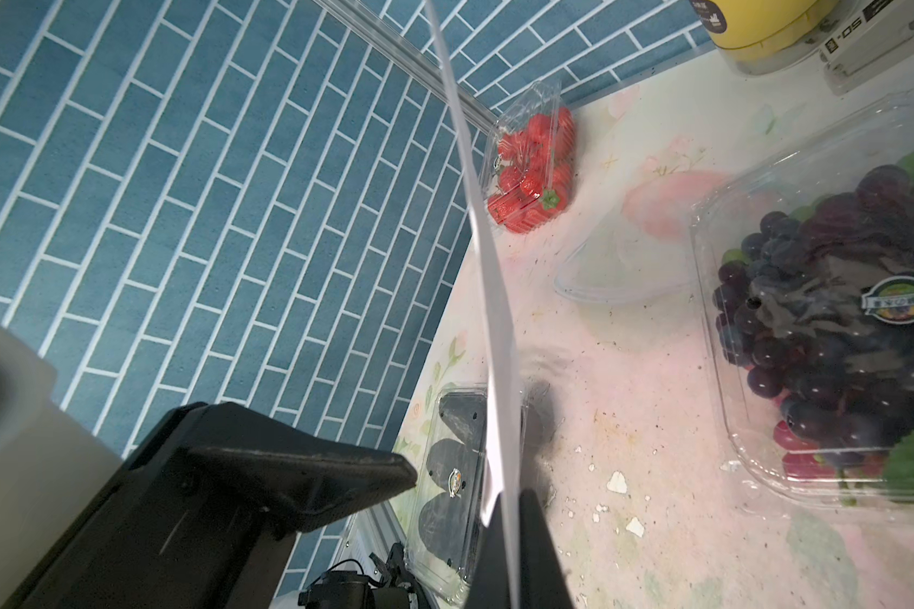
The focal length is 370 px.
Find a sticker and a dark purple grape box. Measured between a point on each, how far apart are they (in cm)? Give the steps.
Sticker: pixel (900, 302), depth ≈ 17.3 cm
Dark purple grape box: pixel (862, 325), depth ≈ 18.5 cm
Difference across the image ≈ 1.3 cm
Depth difference = 18.5 − 17.3 = 1.2 cm
Straight-line distance = √(difference across the image² + depth difference²) = √(1.3² + 1.2²) = 1.8 cm
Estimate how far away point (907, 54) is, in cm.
27.7
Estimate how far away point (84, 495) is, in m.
0.10
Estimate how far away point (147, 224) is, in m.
0.53
